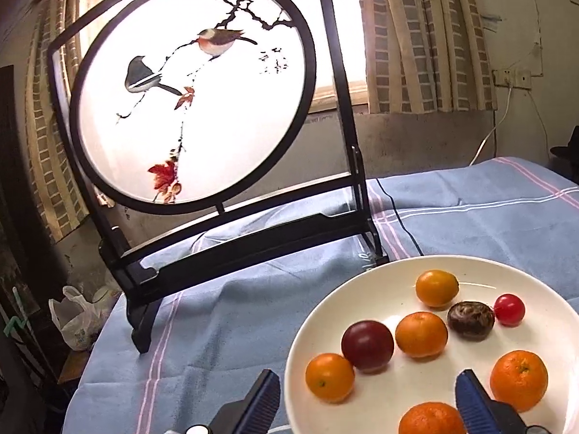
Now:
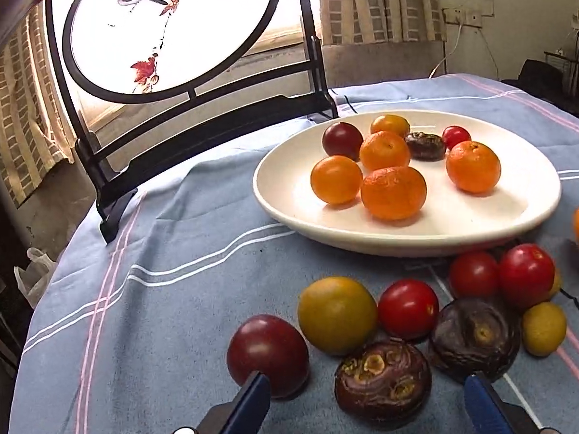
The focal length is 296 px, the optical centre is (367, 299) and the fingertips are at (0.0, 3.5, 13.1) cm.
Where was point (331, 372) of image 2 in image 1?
out of view
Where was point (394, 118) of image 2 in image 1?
[440, 275]
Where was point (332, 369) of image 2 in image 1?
out of view
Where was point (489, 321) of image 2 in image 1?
out of view
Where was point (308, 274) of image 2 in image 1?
out of view
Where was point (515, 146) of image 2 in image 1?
[570, 326]
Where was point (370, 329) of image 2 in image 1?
out of view
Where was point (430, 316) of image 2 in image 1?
out of view
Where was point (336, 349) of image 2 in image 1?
out of view
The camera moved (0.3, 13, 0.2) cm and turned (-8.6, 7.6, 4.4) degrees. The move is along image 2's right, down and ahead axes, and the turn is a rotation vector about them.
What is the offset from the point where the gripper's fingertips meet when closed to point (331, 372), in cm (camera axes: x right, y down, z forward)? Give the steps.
Same point in image 1: out of view, so can't triangulate
Depth ~ 14.4 cm
Right of the camera = (x - centre x) * depth / focal length = (331 - 367) * 14.4 / 296 = -1.8 cm
Down from the camera = (y - centre y) * depth / focal length = (372 - 299) * 14.4 / 296 = 3.6 cm
From the fingertips = (right, down, depth) - fingertips = (-1.8, 3.6, 14.4) - (0.0, 3.5, 13.1) = (-1.8, 0.1, 1.3) cm
Is that point where the fingertips would close? maybe
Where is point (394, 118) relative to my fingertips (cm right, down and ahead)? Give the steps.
Same point in image 1: (440, 275)
Lens distortion: too large to triangulate
Depth ~ 26.7 cm
Right of the camera ~ 2.9 cm
Down from the camera ~ -18.9 cm
From the fingertips = (right, down, depth) - fingertips = (2.9, -18.9, 26.7) - (0.0, 3.5, 13.1) = (2.9, -22.4, 13.6) cm
Is that point where the fingertips would close? no
